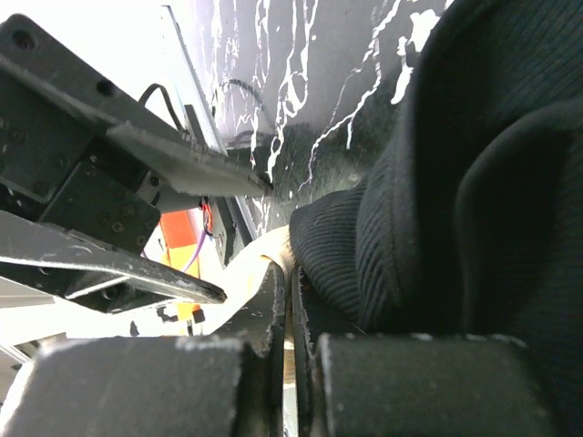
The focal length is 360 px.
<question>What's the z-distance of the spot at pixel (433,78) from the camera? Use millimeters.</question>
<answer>78 millimeters</answer>
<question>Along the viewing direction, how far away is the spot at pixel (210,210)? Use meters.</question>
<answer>0.402 meters</answer>
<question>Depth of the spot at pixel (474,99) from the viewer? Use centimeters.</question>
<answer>7.9 centimeters</answer>
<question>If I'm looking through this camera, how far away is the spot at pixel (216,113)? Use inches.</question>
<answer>13.2 inches</answer>
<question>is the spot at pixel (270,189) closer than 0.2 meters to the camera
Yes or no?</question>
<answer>yes</answer>
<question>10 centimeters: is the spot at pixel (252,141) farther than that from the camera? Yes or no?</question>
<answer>yes</answer>
